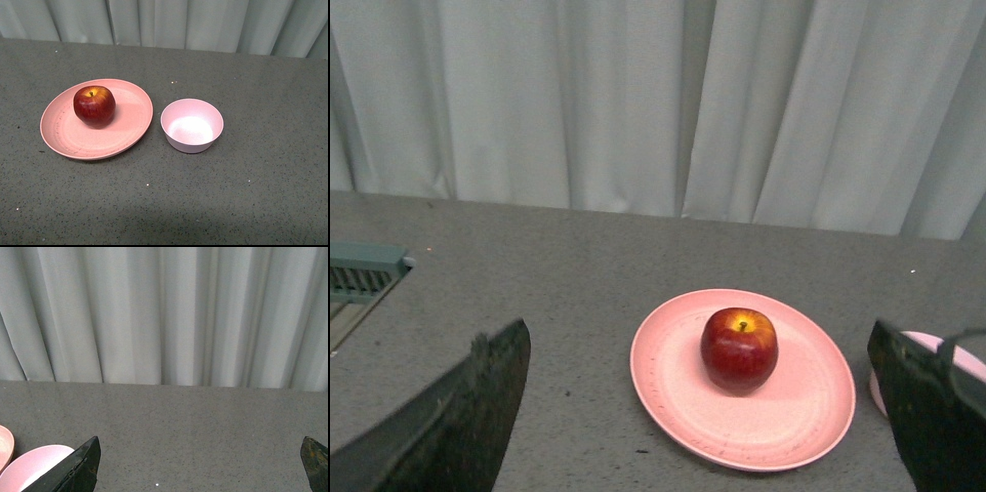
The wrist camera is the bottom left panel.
What distance is the bowl at column 24, row 473 from the camera at?
=> About 409 millimetres.
how far up or down should you move the gripper, in its own frame, to line up on the bowl at column 24, row 473?
=> Moving 262 millimetres down aligns it.
From the jaws, how far left or right is the bowl at column 24, row 473?
=> It's 263 millimetres left.
